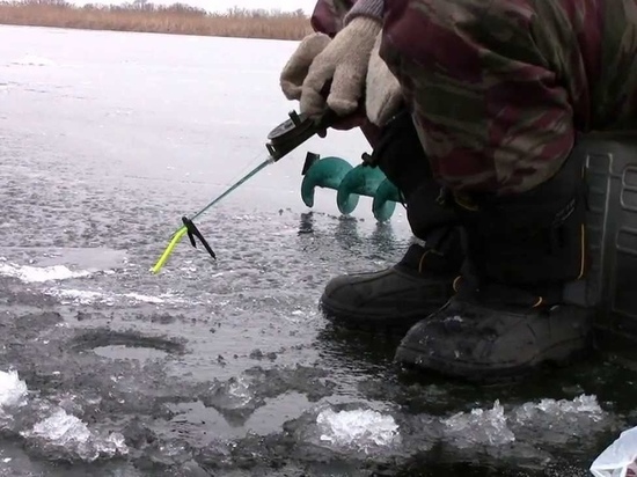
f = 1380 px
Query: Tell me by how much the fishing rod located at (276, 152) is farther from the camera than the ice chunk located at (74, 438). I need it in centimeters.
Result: 53 cm
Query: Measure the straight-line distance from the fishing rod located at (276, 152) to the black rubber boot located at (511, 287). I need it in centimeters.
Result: 47 cm
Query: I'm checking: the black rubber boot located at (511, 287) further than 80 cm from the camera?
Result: yes
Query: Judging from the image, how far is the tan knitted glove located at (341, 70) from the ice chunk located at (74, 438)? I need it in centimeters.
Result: 72 cm
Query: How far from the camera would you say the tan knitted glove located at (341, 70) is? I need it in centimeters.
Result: 211 cm
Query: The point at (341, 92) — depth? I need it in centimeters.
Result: 210 cm
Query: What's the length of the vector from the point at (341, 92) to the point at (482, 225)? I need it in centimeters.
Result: 30 cm
